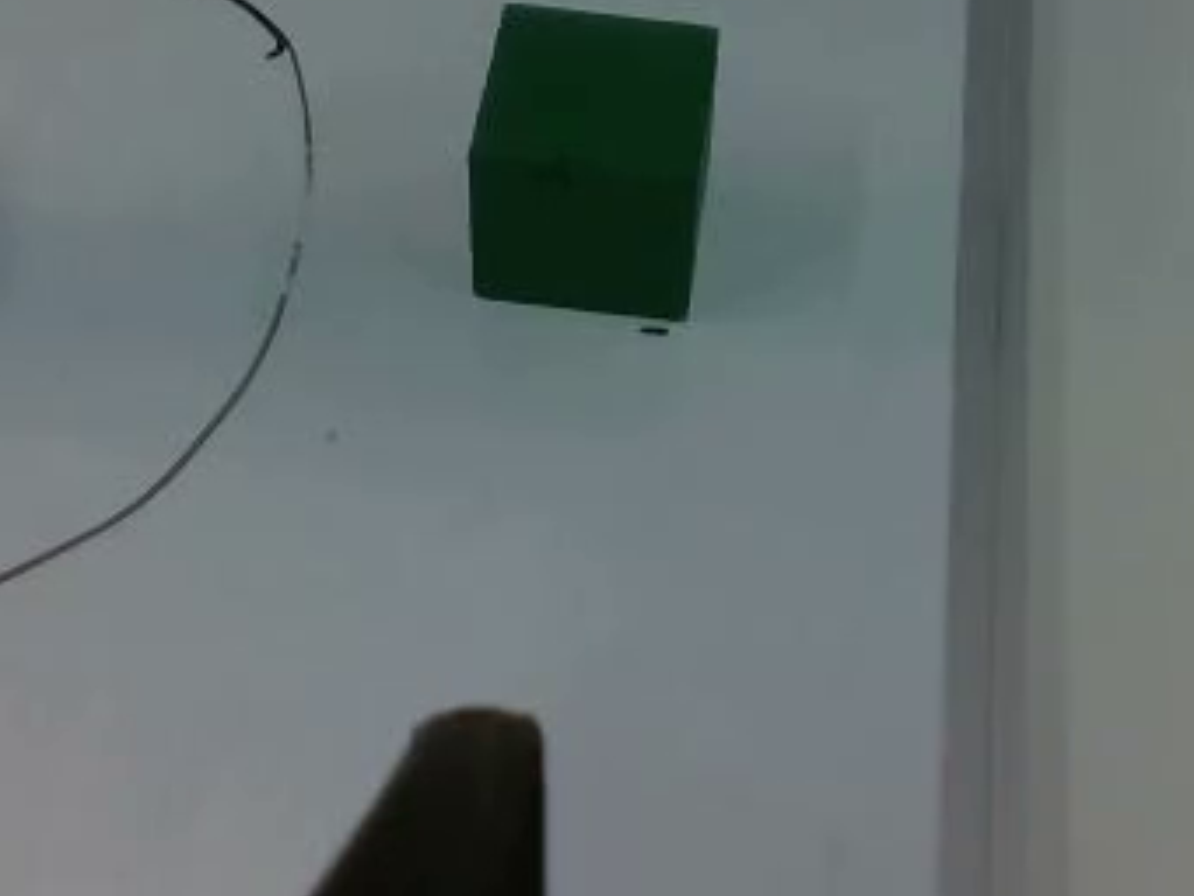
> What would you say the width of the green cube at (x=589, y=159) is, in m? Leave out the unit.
0.050
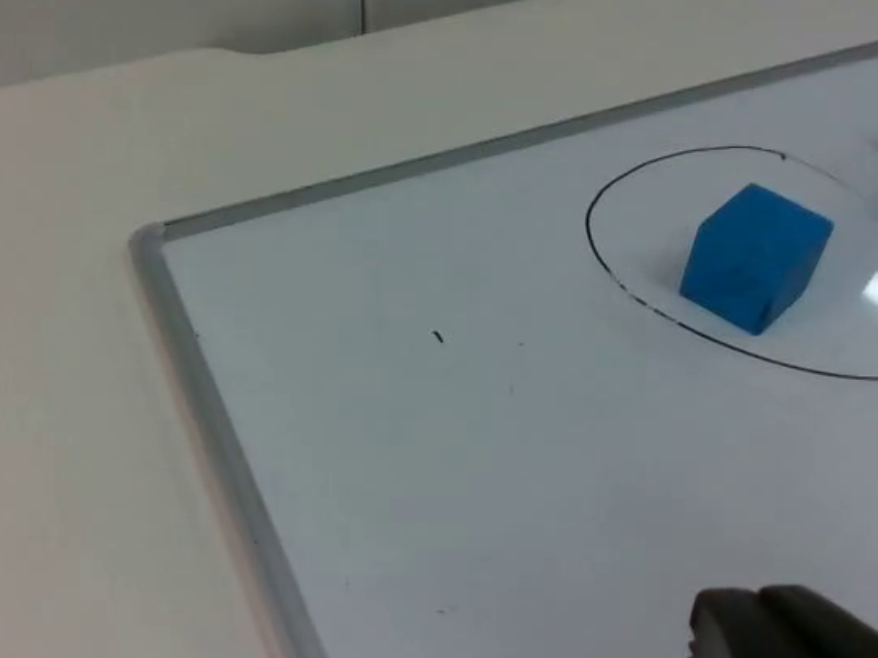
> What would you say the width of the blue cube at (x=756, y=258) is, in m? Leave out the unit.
0.067
